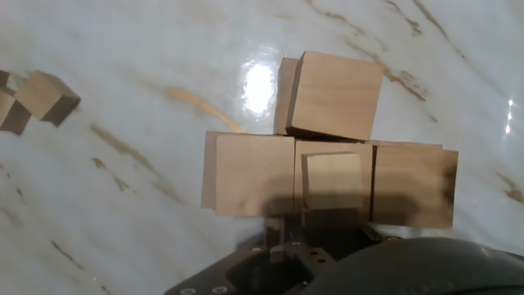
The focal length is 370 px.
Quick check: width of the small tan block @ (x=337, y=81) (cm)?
5.2 centimeters.

